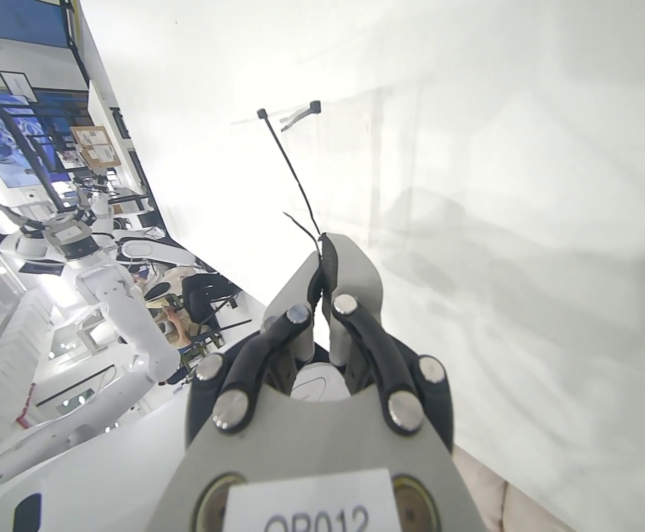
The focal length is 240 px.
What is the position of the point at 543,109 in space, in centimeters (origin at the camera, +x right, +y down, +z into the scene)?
(8.0, -5.3, 8.4)

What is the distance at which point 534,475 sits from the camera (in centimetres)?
13.8

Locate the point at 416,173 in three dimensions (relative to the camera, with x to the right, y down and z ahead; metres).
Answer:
(0.049, -0.044, 0.125)

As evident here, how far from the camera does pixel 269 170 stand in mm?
222

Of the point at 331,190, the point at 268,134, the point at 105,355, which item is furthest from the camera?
the point at 105,355

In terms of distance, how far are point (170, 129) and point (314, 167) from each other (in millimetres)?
356

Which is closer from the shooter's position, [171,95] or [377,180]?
[377,180]

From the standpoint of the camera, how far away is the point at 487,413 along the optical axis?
0.146 metres

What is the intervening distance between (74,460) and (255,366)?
0.605 m

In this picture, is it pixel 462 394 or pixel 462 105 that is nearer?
pixel 462 105

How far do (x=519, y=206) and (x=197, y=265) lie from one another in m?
2.455

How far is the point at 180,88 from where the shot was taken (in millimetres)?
297

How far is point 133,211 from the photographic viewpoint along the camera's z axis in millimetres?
2835

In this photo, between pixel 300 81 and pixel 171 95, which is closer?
pixel 300 81

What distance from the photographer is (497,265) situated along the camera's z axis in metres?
0.114

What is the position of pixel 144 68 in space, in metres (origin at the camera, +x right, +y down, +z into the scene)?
(-0.293, -0.296, 0.358)

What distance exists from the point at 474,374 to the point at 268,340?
0.455 feet

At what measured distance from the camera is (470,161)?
4.19 inches

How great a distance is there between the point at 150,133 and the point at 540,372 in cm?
67.2

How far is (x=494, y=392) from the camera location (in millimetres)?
137

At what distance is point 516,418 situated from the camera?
5.25 inches

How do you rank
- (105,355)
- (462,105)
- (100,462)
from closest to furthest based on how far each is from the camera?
(462,105)
(100,462)
(105,355)

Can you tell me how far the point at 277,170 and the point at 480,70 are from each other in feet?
0.529
